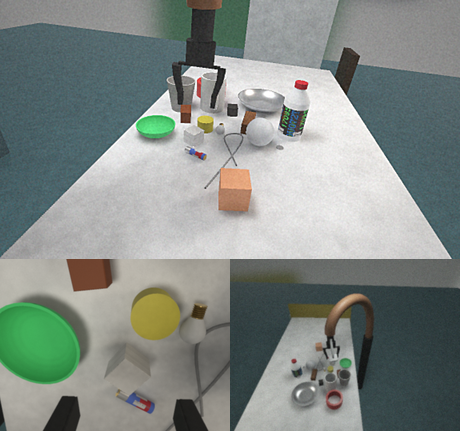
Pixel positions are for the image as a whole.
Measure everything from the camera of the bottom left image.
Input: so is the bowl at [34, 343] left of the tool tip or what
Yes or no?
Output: Yes
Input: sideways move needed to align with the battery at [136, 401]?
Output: Best guess: 12mm to the right.
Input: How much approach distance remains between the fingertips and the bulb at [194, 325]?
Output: 65mm ahead.
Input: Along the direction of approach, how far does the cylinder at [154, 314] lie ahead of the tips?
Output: Looks like 58mm.
